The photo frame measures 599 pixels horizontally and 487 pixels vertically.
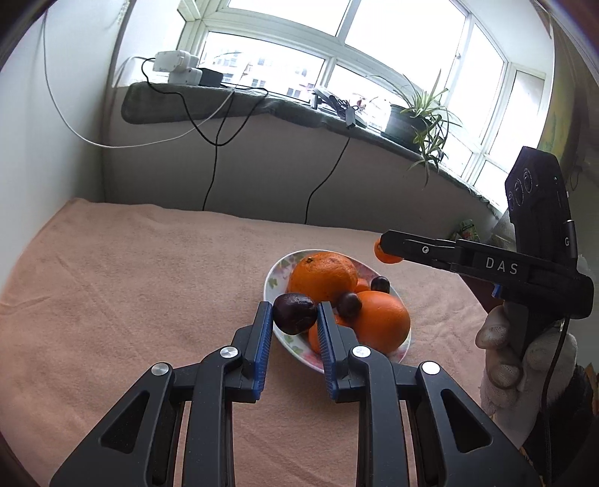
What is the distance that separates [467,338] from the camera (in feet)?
0.944

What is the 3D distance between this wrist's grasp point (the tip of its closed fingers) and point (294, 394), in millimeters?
103

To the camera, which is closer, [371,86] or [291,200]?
[291,200]

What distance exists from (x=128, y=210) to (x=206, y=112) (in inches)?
9.12

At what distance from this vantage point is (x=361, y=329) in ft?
0.663

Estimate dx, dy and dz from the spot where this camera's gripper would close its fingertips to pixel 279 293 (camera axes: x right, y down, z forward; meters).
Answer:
(-0.016, 0.012, 0.111)

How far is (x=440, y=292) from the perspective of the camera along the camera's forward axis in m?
0.381

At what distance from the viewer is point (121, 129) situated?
0.323 metres

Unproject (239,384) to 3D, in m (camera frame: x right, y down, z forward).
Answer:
(-0.019, 0.046, 0.066)

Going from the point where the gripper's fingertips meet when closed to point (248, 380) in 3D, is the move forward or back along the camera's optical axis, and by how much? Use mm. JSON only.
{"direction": "back", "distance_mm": 61}

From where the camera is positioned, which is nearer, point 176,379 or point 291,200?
point 176,379

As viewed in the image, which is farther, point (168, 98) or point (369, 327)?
point (168, 98)

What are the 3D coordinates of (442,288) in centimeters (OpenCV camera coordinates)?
(30.1, 7.9, 39.5)

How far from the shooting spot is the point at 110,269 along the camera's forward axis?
206 millimetres

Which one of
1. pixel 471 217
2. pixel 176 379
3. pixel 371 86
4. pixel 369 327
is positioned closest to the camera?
pixel 176 379

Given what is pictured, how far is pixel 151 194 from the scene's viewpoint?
0.430 metres

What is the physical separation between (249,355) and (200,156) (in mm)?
437

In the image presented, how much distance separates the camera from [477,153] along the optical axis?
4.802 ft

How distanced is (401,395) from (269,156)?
46.3 centimetres

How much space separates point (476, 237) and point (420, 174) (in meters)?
0.435

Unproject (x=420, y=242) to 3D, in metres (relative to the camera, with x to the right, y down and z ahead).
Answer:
(0.090, -0.005, 0.148)

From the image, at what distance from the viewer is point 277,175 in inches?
18.77

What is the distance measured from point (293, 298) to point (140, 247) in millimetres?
235

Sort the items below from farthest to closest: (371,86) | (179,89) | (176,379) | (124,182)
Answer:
(371,86) > (124,182) > (179,89) > (176,379)

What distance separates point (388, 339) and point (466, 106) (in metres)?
2.003

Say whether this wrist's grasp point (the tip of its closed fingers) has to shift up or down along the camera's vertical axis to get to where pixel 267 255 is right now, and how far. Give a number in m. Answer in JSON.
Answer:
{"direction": "up", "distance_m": 0.026}

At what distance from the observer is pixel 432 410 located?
0.046 meters
